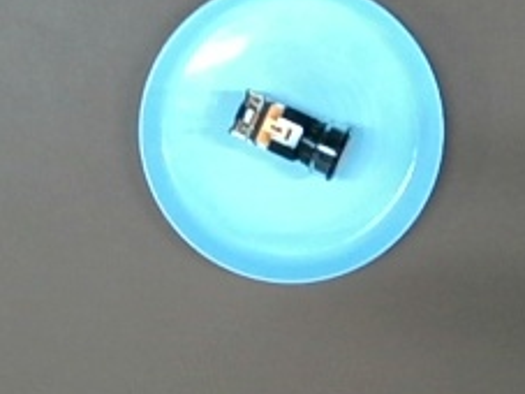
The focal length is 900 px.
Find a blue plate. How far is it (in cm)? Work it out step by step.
Pixel: (304, 40)
Edges: (139, 130), (442, 130)
Size in pixels = 442 - 139 = 303 px
Physical size ≈ 18.7 cm
Depth = focal length × physical size / size in pixels = 900 × 18.7 / 303 = 55.5 cm
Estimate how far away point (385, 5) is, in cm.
55.9
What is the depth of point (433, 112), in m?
0.549
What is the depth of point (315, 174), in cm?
56.3
